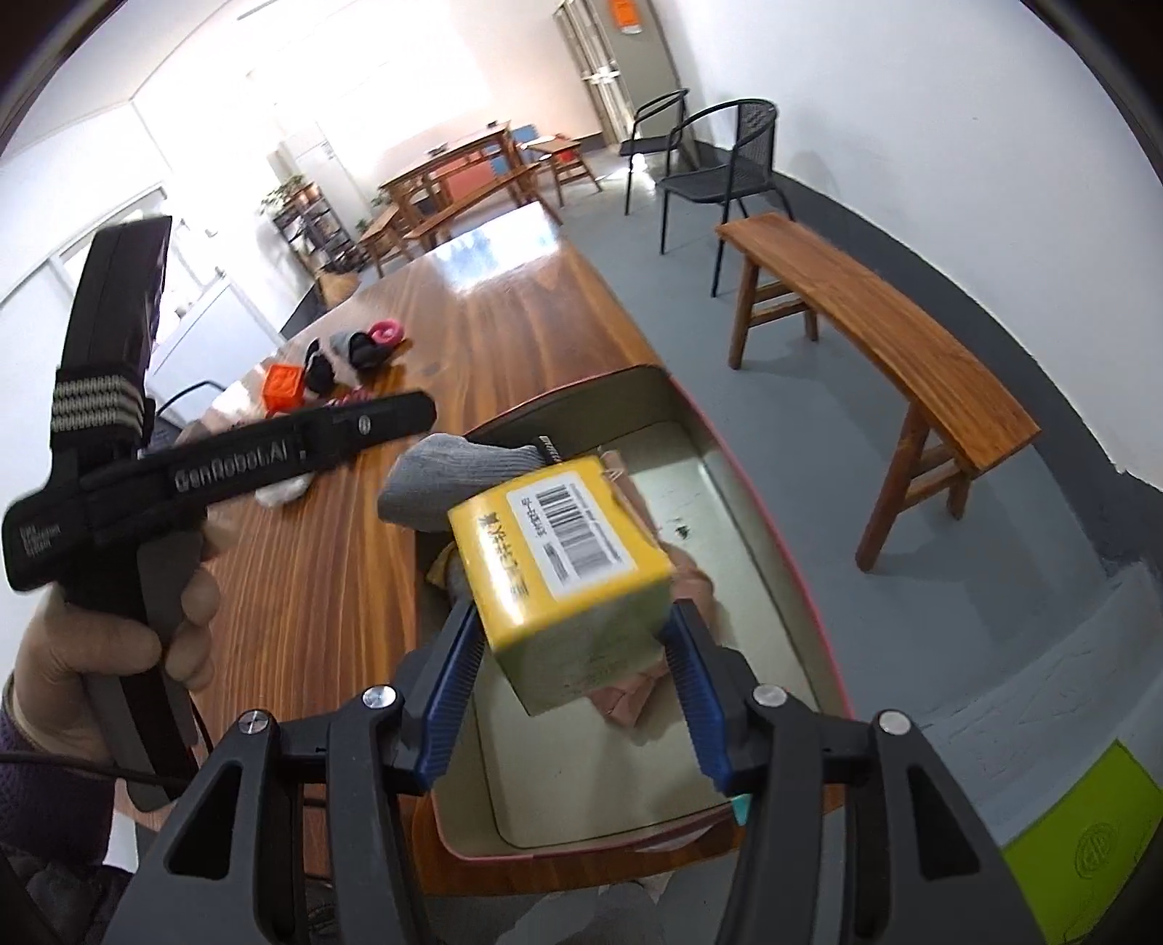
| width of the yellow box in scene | 4.0 centimetres. |
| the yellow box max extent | 5.8 centimetres. |
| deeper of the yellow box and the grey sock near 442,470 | The grey sock. |
